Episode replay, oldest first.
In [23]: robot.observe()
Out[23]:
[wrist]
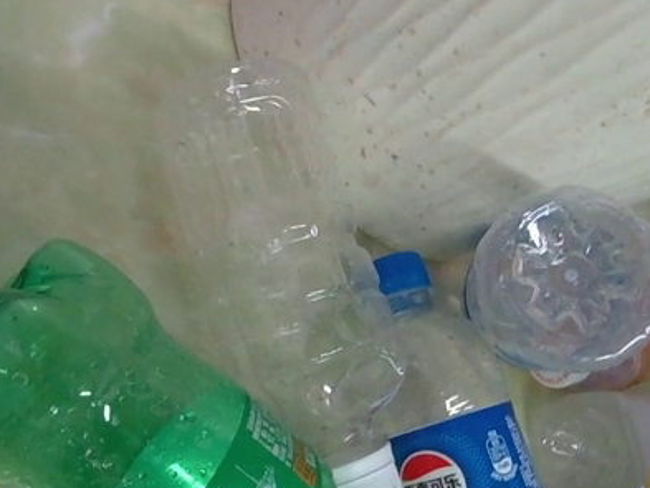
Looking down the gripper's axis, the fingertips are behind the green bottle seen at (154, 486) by 3.6cm.
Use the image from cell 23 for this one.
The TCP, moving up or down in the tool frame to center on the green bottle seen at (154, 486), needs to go 5.1cm down.
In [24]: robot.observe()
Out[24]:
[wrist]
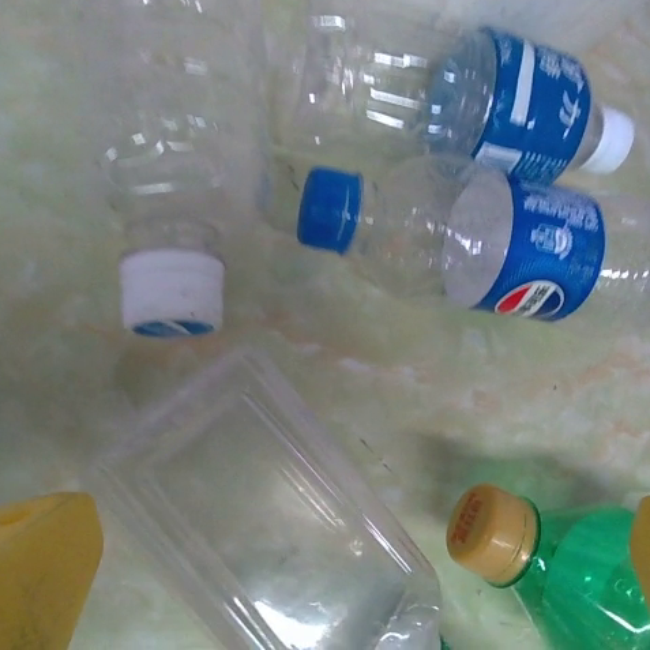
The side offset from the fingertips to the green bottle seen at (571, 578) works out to 6.9cm right.
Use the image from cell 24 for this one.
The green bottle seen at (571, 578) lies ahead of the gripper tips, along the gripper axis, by 4.6cm.
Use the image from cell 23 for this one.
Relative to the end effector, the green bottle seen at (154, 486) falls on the left.
